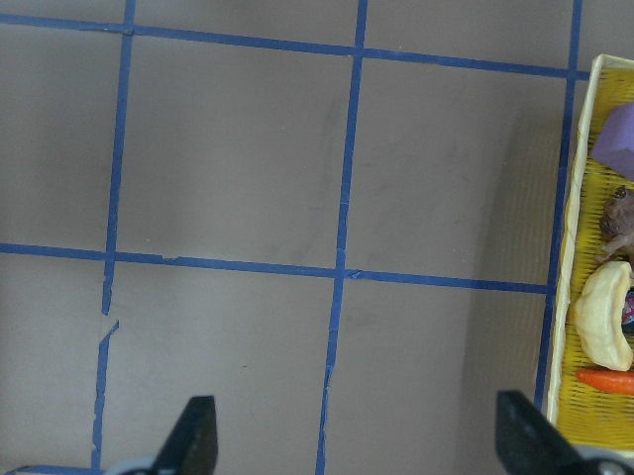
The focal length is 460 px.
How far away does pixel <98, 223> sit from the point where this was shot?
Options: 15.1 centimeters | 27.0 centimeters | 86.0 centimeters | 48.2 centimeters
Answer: 48.2 centimeters
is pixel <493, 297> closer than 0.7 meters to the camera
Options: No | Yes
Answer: Yes
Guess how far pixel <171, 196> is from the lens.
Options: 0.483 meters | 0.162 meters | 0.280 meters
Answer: 0.483 meters
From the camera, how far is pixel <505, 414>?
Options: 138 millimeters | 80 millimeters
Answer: 138 millimeters
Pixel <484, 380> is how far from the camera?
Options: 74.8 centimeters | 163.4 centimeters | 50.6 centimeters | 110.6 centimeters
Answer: 50.6 centimeters
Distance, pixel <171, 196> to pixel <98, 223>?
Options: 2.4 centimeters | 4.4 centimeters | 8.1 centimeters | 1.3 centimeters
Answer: 8.1 centimeters
